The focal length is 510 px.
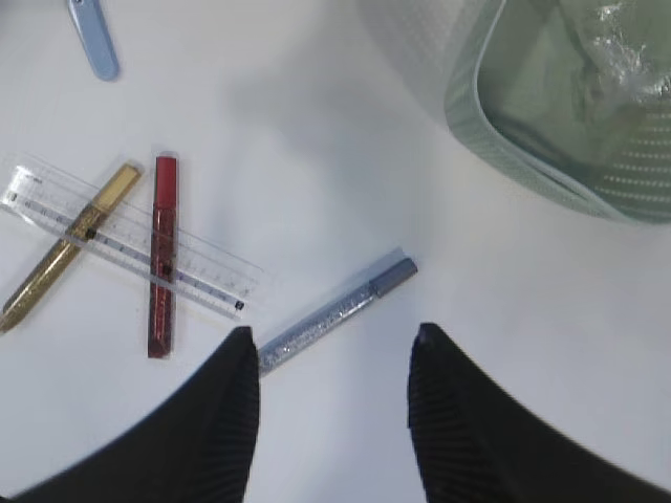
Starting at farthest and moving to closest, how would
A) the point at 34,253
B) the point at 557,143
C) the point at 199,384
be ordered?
1. the point at 557,143
2. the point at 34,253
3. the point at 199,384

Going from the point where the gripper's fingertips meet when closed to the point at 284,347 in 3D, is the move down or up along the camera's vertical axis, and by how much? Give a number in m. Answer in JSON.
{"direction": "down", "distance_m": 0.049}

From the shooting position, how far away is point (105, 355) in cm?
33.2

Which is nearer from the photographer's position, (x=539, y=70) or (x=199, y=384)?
(x=199, y=384)

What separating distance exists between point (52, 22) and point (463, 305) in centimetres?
31.9

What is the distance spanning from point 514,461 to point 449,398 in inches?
0.84

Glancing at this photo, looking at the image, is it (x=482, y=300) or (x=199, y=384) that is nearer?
(x=199, y=384)

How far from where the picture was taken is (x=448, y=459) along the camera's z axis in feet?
0.299

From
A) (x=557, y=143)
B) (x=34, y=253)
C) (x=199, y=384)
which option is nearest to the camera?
(x=199, y=384)

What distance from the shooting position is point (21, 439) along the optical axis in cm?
33.0

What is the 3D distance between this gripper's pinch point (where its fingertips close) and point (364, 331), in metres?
0.232

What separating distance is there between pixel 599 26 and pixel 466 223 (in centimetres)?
16.0

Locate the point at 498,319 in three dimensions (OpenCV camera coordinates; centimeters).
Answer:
(11.1, 6.0, 35.8)

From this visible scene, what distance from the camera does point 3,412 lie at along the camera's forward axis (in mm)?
328

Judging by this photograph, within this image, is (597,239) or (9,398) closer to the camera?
(9,398)

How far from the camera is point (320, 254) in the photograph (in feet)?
1.124

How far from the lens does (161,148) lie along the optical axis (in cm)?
32.9

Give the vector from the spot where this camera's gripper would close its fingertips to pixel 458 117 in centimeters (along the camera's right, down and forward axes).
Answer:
(7.1, -9.1, 17.5)

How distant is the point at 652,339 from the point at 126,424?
36.5 cm

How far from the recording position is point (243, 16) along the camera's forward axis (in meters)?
0.329

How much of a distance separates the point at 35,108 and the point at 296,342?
218 millimetres

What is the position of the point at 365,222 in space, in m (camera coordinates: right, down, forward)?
(0.019, -0.007, 0.345)

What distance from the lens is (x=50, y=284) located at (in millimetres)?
319

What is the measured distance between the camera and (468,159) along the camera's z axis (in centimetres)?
34.9

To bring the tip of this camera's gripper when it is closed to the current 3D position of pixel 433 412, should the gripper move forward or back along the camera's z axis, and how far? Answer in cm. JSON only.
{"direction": "back", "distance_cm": 2.1}

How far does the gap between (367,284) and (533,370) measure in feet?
0.440

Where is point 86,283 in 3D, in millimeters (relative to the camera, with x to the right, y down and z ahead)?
(-159, 32, 328)
